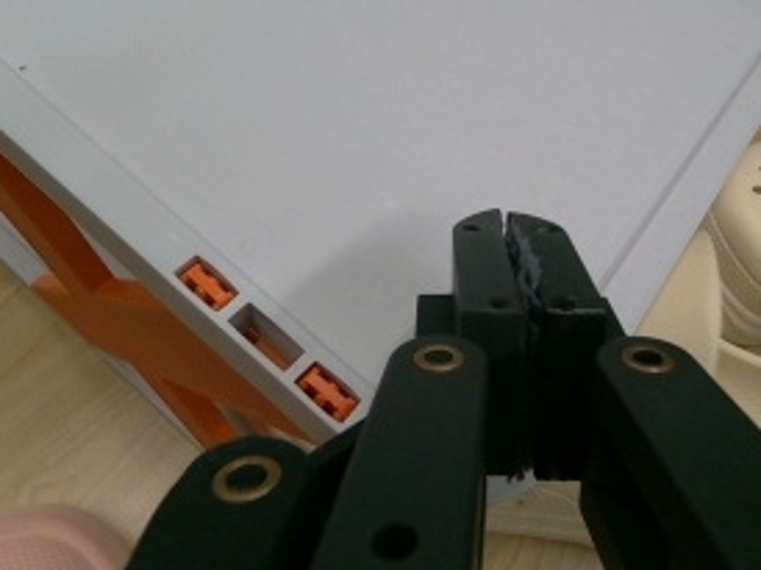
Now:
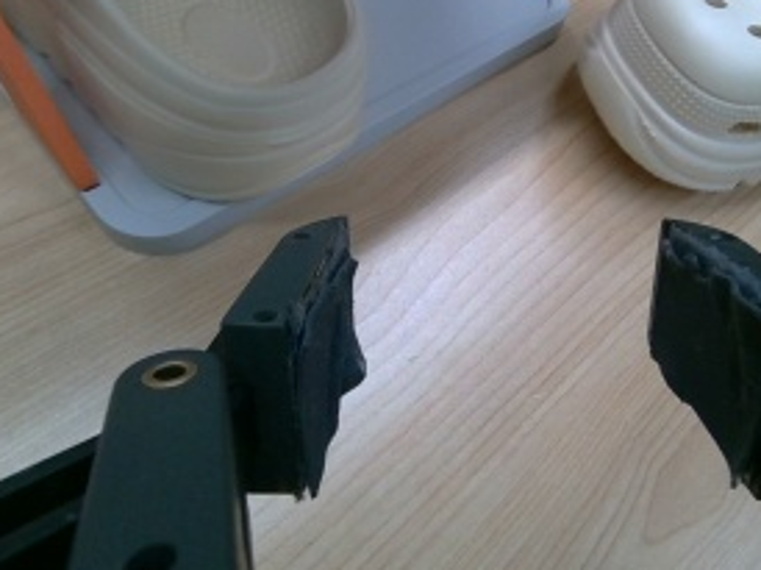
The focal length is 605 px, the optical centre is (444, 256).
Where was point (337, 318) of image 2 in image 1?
on the gripper
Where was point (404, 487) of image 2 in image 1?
out of view
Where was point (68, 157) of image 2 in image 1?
hidden
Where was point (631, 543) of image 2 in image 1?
out of view
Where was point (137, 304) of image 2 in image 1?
out of view
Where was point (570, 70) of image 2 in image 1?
hidden
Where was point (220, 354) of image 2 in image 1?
on the gripper
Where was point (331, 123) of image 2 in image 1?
hidden
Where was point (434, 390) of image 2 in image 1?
out of view
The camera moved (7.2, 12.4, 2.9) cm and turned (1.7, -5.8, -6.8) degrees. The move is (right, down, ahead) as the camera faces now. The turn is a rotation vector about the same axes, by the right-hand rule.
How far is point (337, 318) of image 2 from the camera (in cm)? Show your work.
Match in image 1: it moves with the camera, so can't triangulate
Estimated depth ~ 9.5 cm
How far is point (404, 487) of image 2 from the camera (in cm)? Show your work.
Match in image 1: out of view, so can't triangulate
Estimated depth ~ 18.8 cm
